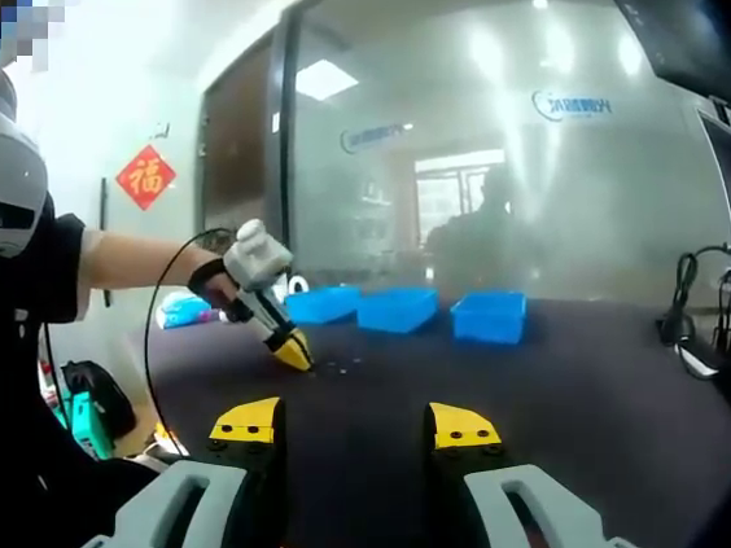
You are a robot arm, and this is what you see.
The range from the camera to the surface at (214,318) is 24 inches.
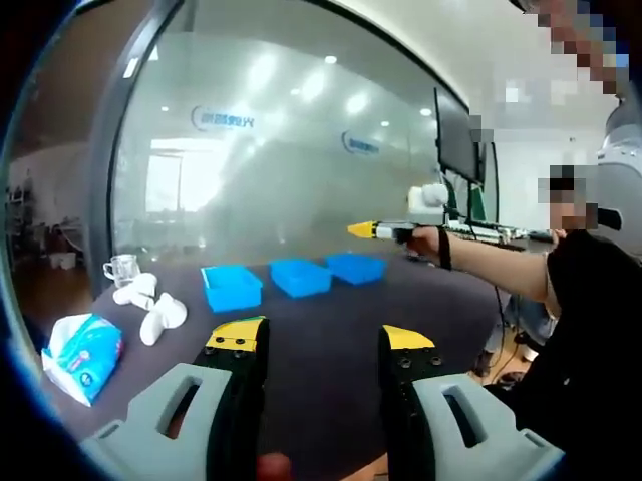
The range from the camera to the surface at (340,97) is 34 inches.
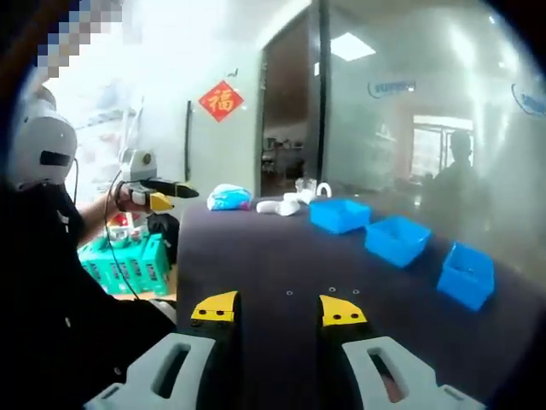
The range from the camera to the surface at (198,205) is 24 inches.
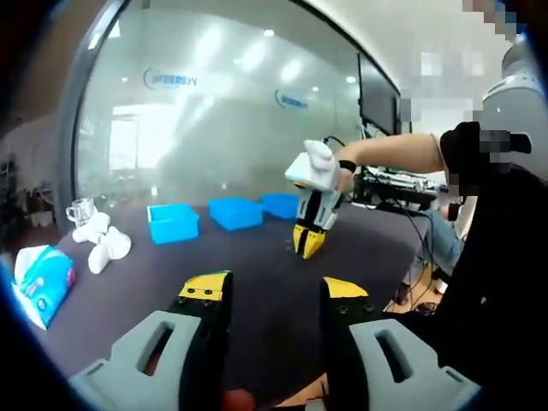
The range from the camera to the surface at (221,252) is 13 inches.
